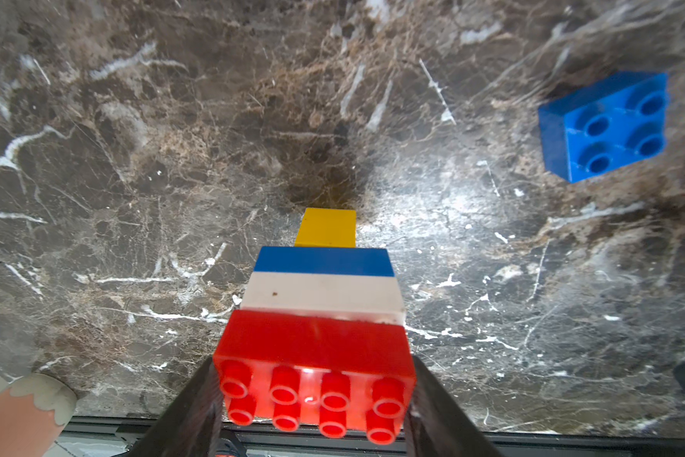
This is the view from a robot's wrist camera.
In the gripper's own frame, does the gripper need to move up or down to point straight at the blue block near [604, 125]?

Up.

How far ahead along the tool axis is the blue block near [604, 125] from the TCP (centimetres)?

4.9 cm.

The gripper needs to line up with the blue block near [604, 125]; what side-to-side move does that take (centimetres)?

Right 11.9 cm.

